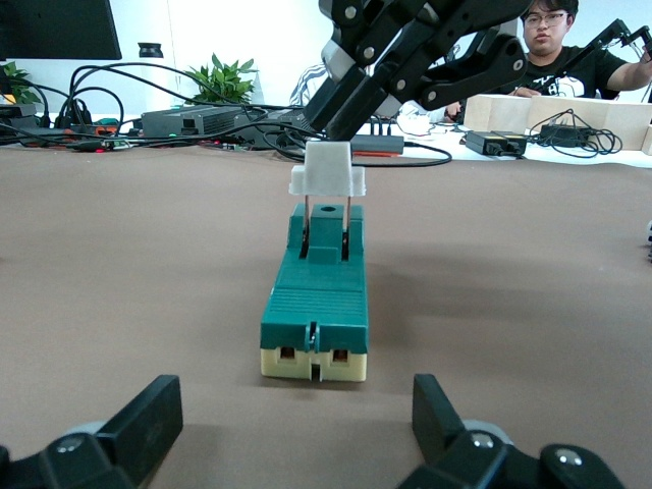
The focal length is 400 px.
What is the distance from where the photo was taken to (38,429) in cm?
14.1

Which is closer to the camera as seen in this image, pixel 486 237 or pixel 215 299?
pixel 215 299

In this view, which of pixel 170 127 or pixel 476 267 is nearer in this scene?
pixel 476 267

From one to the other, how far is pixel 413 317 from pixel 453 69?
148 mm

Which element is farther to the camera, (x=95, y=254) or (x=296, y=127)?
(x=296, y=127)

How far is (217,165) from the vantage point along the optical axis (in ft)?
1.834

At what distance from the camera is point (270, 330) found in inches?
6.19

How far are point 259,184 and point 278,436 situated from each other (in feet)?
1.187

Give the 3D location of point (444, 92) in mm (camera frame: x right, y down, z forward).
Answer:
(67, -90, 226)

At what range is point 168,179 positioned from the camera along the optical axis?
480 mm

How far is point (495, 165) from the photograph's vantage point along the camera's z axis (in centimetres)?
60.1

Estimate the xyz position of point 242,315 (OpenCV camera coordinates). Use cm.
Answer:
(-4.6, 3.5, 21.2)

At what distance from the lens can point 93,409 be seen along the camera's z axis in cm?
15.0

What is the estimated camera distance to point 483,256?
11.38 inches

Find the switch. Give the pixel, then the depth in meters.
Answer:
(317, 302), 0.170 meters

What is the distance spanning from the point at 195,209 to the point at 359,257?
0.734 feet

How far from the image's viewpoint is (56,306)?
8.53 inches

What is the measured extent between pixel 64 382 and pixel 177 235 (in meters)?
0.167
